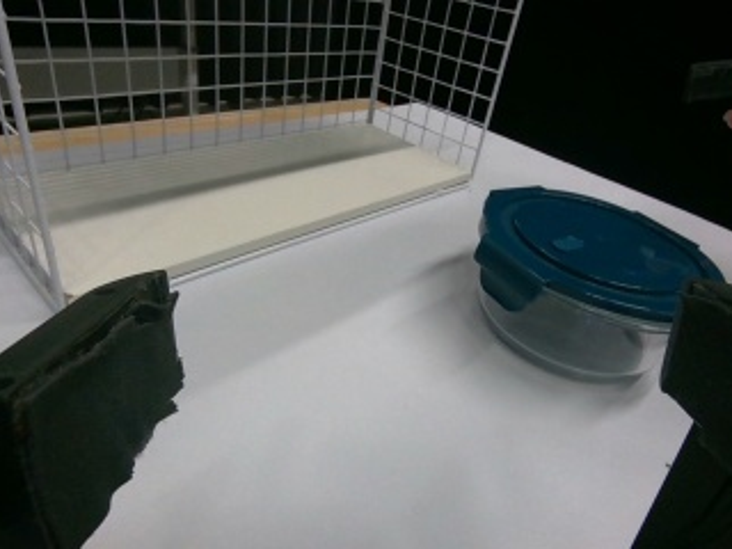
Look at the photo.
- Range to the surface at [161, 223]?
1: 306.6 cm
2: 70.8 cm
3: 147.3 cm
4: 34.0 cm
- 4
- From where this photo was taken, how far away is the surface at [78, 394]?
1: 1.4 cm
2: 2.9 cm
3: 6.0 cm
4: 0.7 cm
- 3
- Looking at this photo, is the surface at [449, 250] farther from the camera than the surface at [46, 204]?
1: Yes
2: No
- 1
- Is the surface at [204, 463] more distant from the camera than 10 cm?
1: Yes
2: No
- 1
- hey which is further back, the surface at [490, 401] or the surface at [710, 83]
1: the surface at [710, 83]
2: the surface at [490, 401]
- 1
